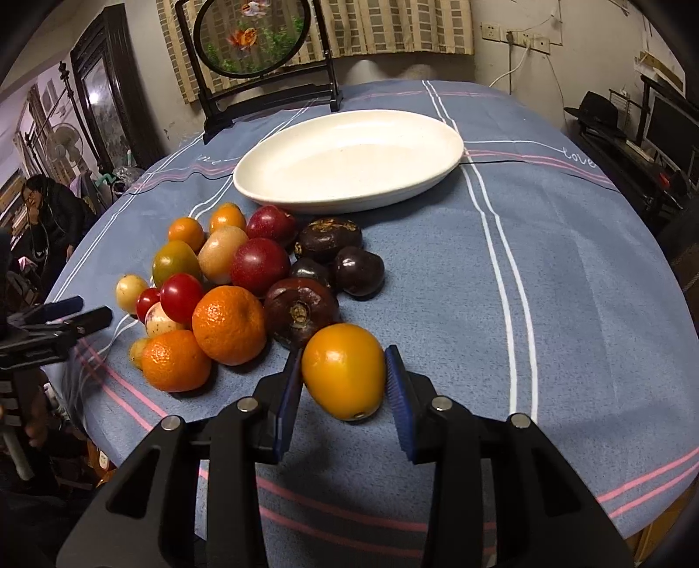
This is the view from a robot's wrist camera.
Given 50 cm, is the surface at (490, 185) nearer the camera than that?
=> Yes.
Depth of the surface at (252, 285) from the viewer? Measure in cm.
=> Approx. 16.2 cm.
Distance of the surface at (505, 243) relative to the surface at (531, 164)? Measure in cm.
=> Approx. 15.1 cm.
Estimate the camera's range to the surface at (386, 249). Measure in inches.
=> Approx. 7.5 in.
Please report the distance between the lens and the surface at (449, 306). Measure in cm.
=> Approx. 15.1 cm.
